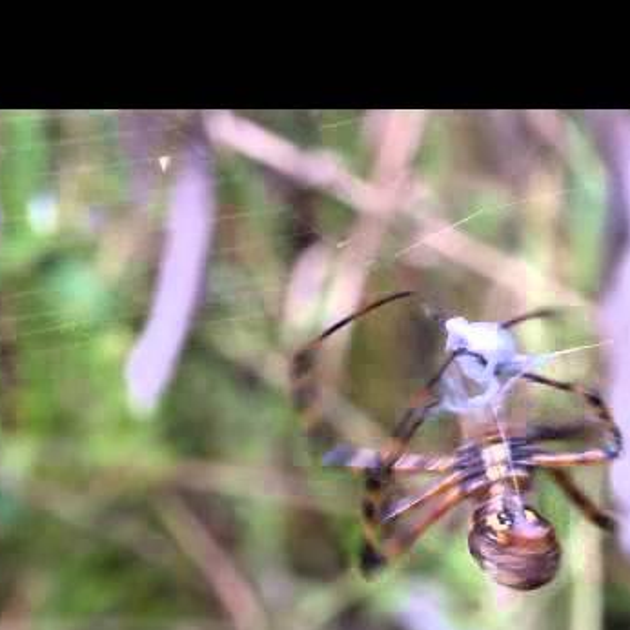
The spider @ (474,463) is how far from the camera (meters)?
Relative to the camera, the spider @ (474,463) sits at a depth of 0.265 m.
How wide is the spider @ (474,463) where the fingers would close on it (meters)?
For the spider @ (474,463), the width is 0.043 m.
